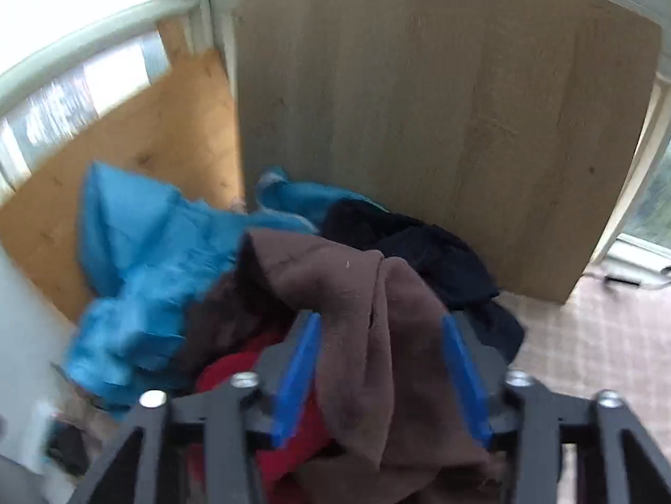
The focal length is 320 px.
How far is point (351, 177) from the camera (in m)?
0.43
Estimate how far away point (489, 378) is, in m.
0.08
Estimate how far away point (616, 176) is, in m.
0.30
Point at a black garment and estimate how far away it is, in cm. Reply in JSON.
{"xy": [439, 256], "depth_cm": 33.2}
